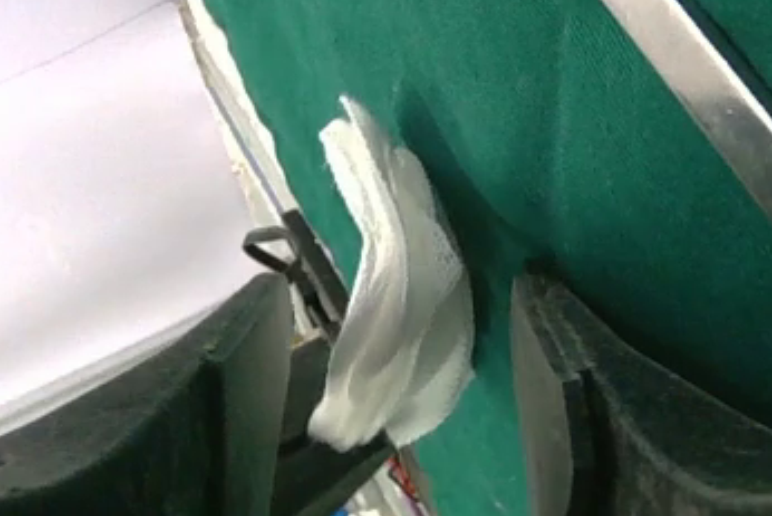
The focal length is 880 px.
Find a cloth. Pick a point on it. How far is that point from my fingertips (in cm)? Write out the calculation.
Where the fingertips would meet: at (401, 288), depth: about 14.9 cm
Cloth: at (400, 367), depth: about 15.7 cm
Forward = object depth - fingertip depth = 15.7 - 14.9 = 0.8 cm
Right of the fingertips: about -0.1 cm
Down from the fingertips: about 1.5 cm
Distance = sqrt(forward^2 + right^2 + down^2) = sqrt(0.8^2 + (-0.1)^2 + 1.5^2) = 1.7 cm
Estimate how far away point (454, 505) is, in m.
0.311
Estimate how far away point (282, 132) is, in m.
0.311
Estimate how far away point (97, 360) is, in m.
0.741
